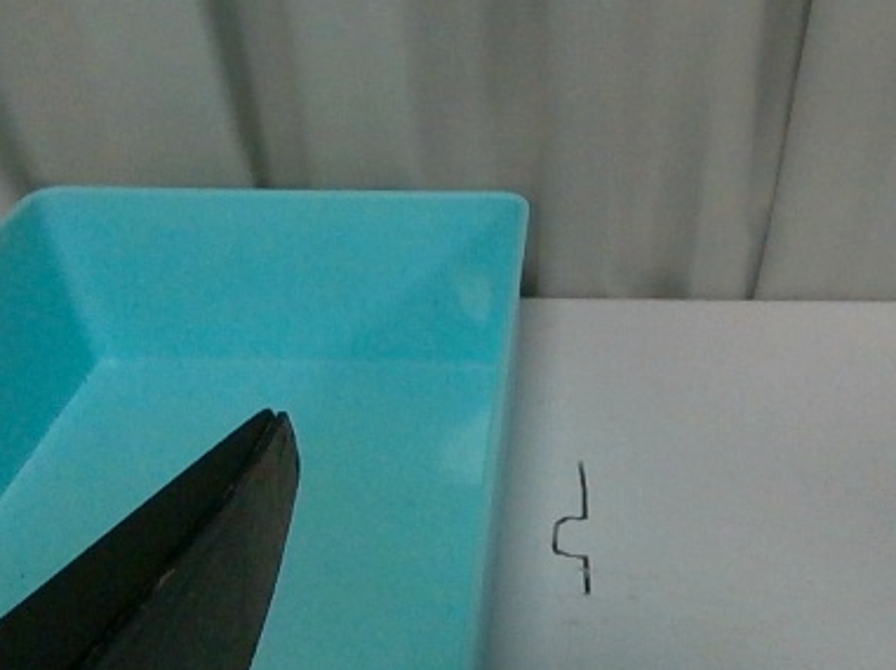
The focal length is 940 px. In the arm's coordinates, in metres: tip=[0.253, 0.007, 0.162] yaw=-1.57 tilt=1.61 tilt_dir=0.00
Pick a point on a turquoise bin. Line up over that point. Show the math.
Turquoise bin: pixel (151, 393)
Spot straight below the gripper: below the picture
Error right in the picture ≈ -0.216 m
Error up in the picture ≈ 0.300 m
Picture right, in the arm's axes = (cos(yaw), sin(yaw)) = (cos(-1.57), sin(-1.57)) = (0.001, -1.000)
Picture up, in the arm's axes = (-sin(yaw), cos(yaw)) = (1.000, 0.001)
Move = error right * picture right + error up * picture up = -0.216 * (0.001, -1.000) + 0.300 * (1.000, 0.001) = (0.300, 0.216) m
New position = tip + move = (0.253, 0.007) + (0.300, 0.216) = (0.553, 0.223) m
Distance to move = sqrt(0.300^2 + 0.216^2) = 0.370 m
Lined up already (within 0.02 m)? 0.370 >= 0.02, so no
